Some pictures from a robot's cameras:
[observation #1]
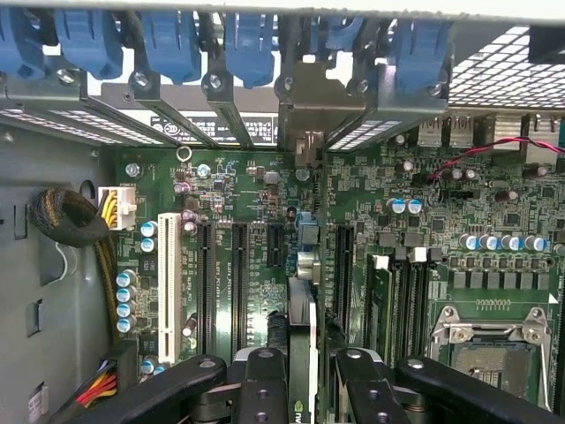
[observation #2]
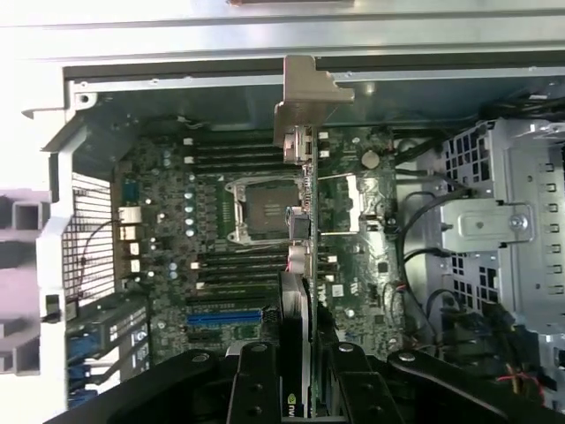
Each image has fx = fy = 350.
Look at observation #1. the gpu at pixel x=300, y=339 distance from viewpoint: 12.1 centimetres
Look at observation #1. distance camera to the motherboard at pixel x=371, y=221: 20.8 centimetres
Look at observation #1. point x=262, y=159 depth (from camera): 20.4 centimetres
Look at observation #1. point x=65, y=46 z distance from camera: 8.2 centimetres
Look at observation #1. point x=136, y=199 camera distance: 20.4 centimetres
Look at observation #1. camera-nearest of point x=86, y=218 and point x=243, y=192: Point x=86, y=218
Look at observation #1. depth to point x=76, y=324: 17.9 centimetres
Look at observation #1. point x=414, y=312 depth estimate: 21.1 centimetres
